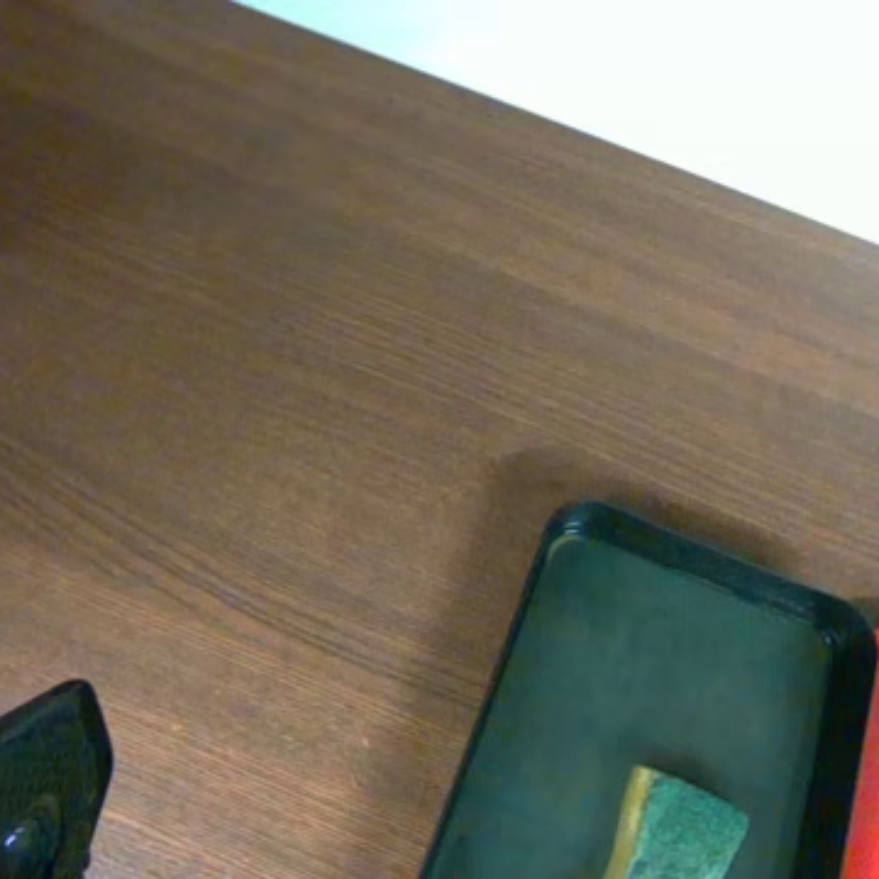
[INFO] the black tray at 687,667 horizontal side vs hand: Right
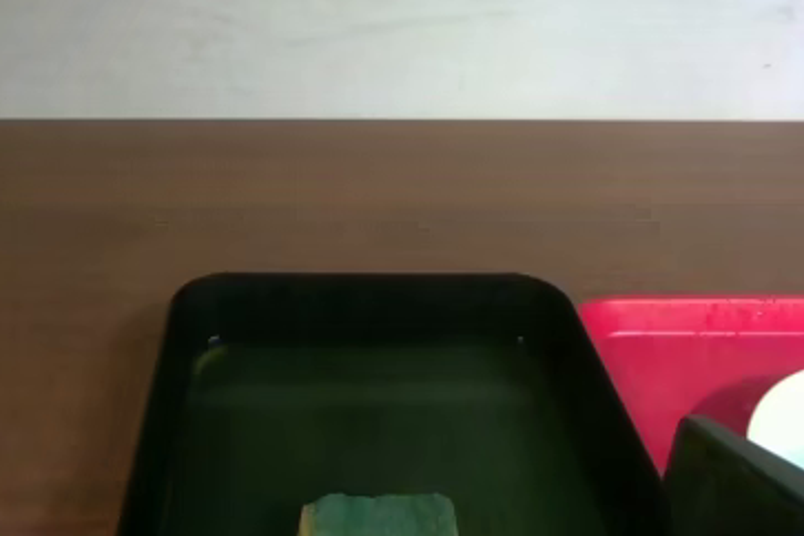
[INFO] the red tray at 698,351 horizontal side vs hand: Right
